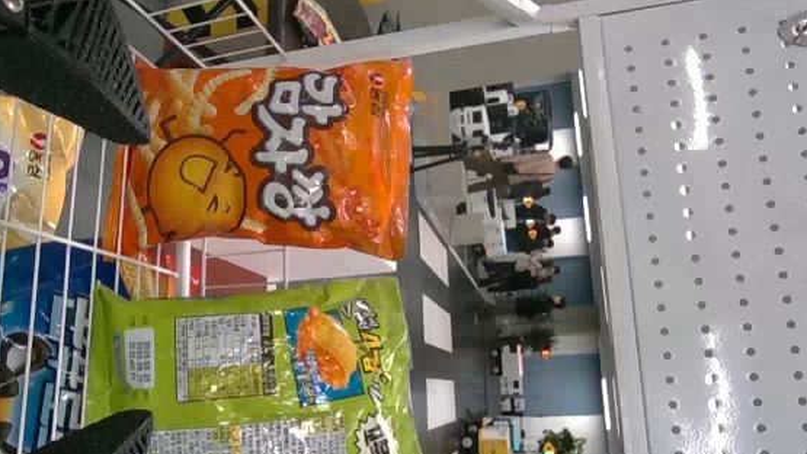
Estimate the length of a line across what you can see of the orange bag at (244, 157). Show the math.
Real span ≈ 21.7 cm
Edges: (118, 155), (409, 160)
Span in pixels = √((409 − 118)² + (160 − 155)²) = 291 px
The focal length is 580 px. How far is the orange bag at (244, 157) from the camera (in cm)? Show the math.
Depth = focal length × real span / span in pixels = 580 × 21.7 / 291 = 43.3 cm
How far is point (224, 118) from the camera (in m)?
0.42
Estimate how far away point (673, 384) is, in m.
0.37
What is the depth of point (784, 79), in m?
0.39
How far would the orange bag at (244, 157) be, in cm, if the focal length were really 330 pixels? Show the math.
Depth = focal length × real span / span in pixels = 330 × 21.7 / 291 = 24.6 cm
